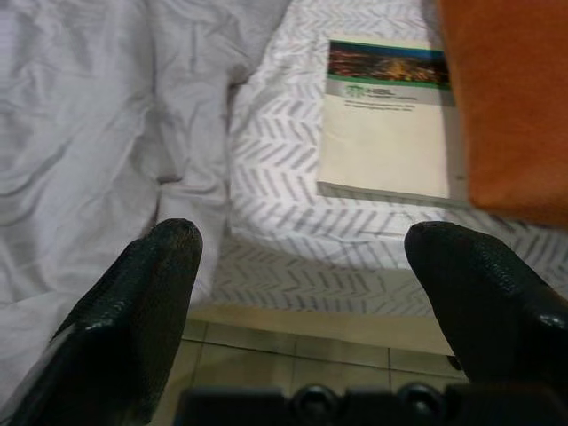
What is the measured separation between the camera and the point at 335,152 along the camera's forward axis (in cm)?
40.1

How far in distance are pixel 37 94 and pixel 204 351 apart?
0.549 meters

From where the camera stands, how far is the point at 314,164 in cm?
39.6

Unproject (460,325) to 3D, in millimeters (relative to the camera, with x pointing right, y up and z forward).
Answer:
(38, -25, 79)

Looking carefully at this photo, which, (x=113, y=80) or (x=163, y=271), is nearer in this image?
(x=163, y=271)

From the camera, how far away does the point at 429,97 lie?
450 millimetres

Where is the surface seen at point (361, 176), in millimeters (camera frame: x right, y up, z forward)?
(81, 37, 384)

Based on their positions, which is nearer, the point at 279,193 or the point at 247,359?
the point at 279,193

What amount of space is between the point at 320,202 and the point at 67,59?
1.067 ft

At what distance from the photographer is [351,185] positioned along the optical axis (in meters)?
0.375

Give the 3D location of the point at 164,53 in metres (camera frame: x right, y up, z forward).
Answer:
(-0.152, 0.196, 0.444)

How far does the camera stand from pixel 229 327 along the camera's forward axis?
758 millimetres

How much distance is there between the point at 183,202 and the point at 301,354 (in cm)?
48.7

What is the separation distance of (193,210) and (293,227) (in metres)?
0.105

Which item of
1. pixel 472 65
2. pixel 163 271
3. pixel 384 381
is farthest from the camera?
pixel 384 381

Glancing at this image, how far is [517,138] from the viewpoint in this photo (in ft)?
0.932

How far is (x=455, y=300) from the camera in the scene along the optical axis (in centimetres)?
8.0

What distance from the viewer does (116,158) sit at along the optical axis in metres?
0.392

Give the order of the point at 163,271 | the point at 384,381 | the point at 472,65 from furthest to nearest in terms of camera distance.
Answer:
the point at 384,381, the point at 472,65, the point at 163,271

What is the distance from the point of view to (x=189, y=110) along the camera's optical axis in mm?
435

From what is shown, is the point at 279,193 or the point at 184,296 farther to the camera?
the point at 279,193

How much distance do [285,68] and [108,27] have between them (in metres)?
0.220

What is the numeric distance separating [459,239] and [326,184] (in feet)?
0.992
